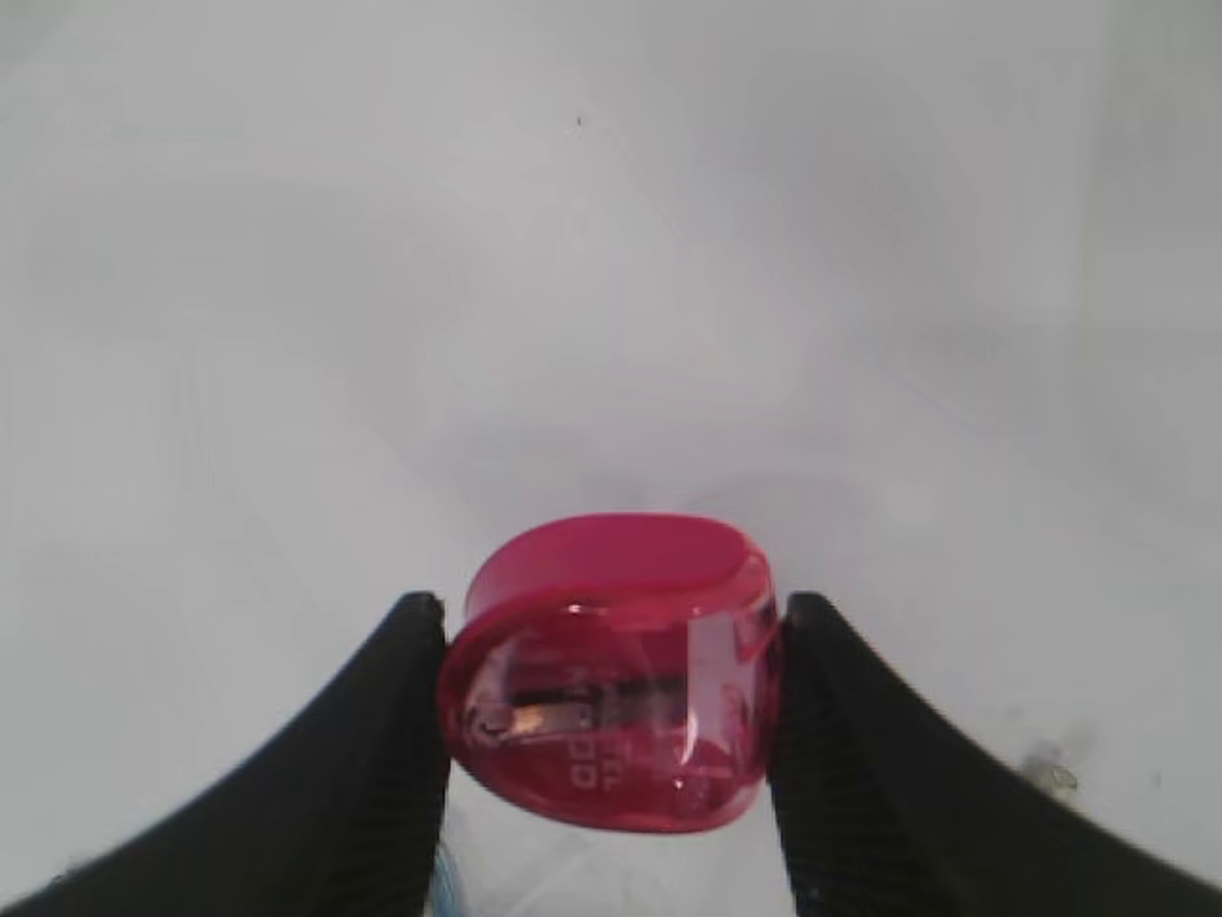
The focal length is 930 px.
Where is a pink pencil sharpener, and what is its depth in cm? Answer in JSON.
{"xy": [615, 698], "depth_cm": 10.5}
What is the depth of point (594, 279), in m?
0.175
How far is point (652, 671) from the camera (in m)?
0.104
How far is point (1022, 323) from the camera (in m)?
0.165
